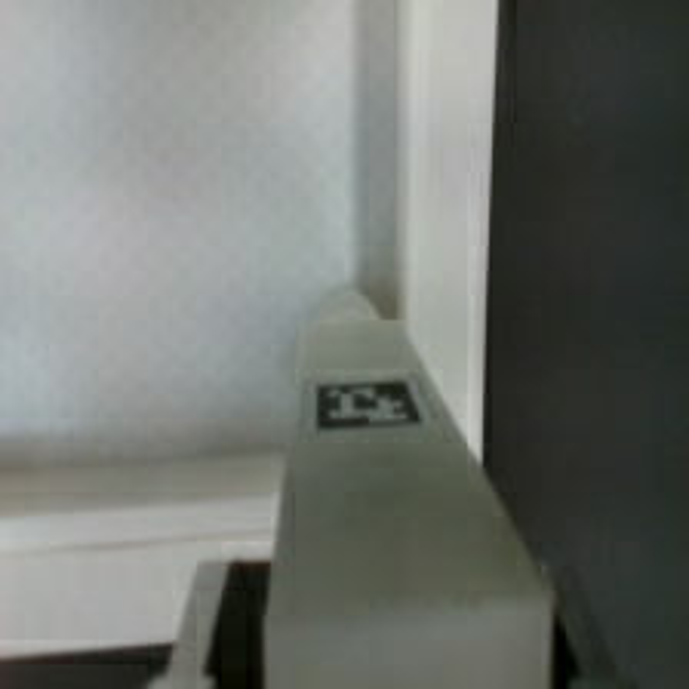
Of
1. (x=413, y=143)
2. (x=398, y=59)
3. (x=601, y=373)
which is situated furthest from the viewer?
(x=601, y=373)

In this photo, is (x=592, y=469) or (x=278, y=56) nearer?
(x=278, y=56)

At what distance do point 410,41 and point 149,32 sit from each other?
9.2 cm

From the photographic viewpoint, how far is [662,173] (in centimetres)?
19.4

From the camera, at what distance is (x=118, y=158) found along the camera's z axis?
0.17 meters

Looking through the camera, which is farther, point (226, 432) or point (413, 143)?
point (226, 432)

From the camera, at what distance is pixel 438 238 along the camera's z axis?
0.16 m

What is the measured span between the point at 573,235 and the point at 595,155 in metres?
0.02

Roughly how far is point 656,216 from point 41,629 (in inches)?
9.64

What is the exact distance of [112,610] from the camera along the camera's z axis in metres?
0.17

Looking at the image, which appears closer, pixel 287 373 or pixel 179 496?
pixel 179 496

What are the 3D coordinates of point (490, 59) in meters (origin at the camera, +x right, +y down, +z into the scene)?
(0.045, -0.050, 0.156)

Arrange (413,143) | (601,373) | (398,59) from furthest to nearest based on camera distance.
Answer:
1. (601,373)
2. (398,59)
3. (413,143)

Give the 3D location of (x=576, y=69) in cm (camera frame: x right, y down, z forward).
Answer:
(8.7, -5.8, 18.6)

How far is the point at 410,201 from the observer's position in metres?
0.16

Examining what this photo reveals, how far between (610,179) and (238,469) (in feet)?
0.52

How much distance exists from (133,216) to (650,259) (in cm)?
20.2

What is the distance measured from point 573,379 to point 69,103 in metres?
0.20

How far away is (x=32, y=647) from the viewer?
166 mm

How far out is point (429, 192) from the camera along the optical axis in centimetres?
16.0

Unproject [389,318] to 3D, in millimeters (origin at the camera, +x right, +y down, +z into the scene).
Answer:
(15, -5, 188)

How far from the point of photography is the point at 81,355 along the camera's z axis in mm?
182

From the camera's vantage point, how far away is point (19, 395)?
7.16 inches
